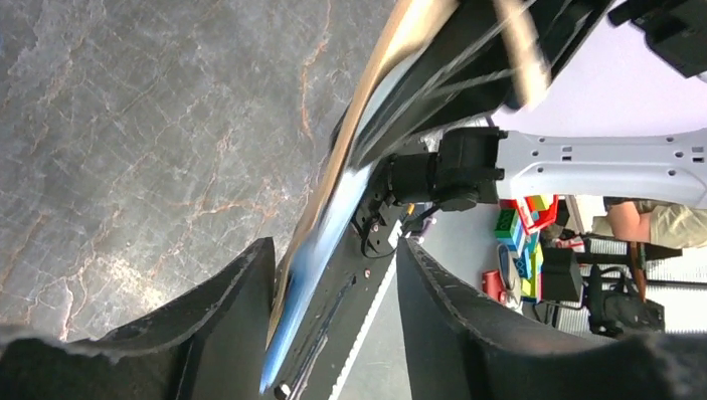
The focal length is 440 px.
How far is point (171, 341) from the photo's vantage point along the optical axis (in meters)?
0.06

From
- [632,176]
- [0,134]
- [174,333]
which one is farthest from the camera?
[632,176]

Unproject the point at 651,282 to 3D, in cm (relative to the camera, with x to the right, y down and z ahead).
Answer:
(252.0, 70.2, 375.0)

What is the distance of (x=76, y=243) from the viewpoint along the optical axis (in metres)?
0.28

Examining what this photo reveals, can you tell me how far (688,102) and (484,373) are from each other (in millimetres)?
766

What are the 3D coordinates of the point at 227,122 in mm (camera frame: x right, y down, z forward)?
(-110, -68, 376)

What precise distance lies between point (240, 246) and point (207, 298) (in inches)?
11.82

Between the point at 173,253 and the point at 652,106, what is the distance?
0.71 m

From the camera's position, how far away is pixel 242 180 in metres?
0.39

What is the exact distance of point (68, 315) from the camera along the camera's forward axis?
0.27 meters

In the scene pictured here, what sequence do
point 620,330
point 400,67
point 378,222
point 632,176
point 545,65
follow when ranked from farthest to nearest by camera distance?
point 620,330 → point 378,222 → point 632,176 → point 545,65 → point 400,67

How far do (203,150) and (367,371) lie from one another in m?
0.32

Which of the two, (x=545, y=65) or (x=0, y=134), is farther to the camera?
(x=0, y=134)

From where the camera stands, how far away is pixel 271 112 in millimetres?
417

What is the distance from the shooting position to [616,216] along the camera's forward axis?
1395mm

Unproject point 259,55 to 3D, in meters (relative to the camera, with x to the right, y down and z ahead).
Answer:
(-0.089, -0.137, 0.407)

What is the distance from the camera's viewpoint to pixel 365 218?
0.52 meters

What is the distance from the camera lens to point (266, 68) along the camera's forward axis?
0.41 metres

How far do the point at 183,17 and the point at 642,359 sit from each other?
15.12 inches

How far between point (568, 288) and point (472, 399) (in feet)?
11.25

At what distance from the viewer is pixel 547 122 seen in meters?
0.76

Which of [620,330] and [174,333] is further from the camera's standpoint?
[620,330]

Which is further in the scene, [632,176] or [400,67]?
[632,176]
